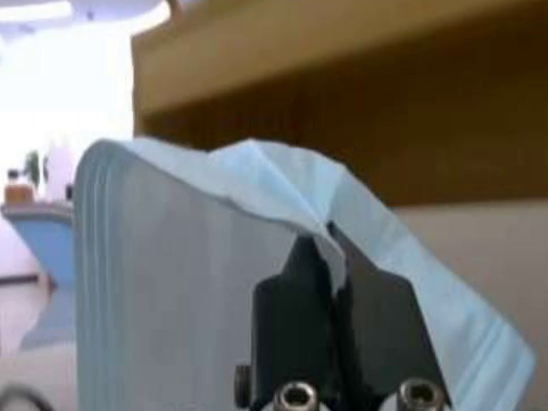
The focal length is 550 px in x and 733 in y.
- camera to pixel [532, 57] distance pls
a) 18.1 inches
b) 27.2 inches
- b)
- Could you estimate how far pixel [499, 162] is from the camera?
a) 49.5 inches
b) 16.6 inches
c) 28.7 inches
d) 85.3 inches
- c)
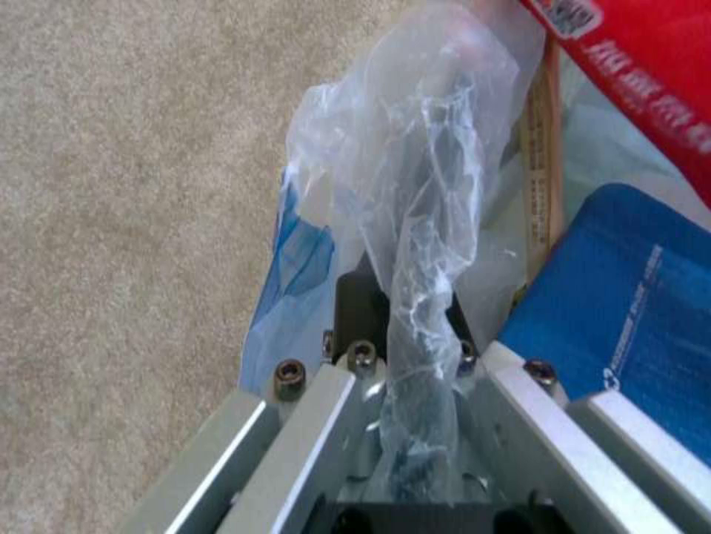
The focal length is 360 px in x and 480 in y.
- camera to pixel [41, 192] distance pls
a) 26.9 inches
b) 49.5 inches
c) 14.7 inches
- c)
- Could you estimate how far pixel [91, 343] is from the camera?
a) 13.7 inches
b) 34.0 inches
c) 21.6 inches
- a)
